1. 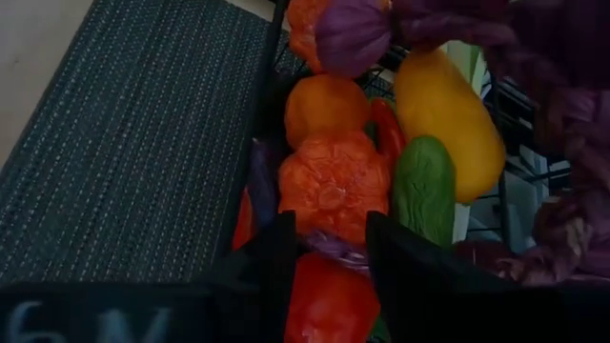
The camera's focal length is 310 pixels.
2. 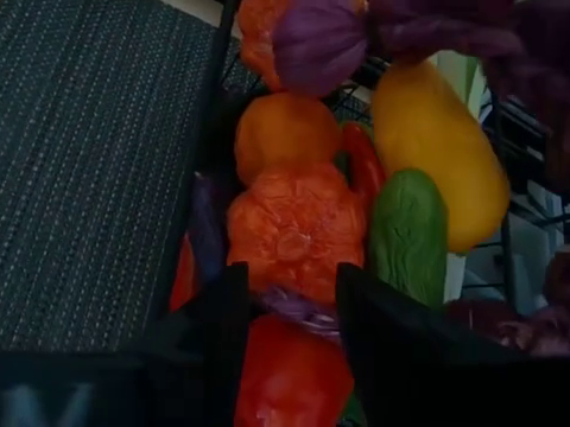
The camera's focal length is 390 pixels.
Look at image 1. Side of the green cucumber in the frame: right.
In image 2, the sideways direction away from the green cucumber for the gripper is left.
